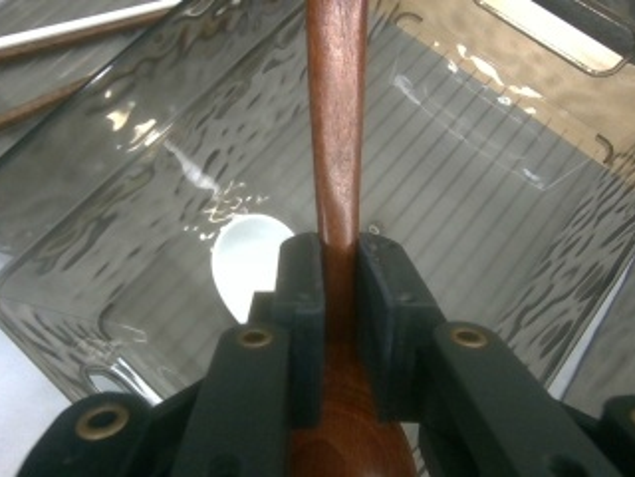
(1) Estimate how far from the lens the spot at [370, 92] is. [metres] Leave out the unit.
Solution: 0.249
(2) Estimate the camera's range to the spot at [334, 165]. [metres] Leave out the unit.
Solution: 0.089
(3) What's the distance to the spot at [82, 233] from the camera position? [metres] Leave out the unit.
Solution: 0.154
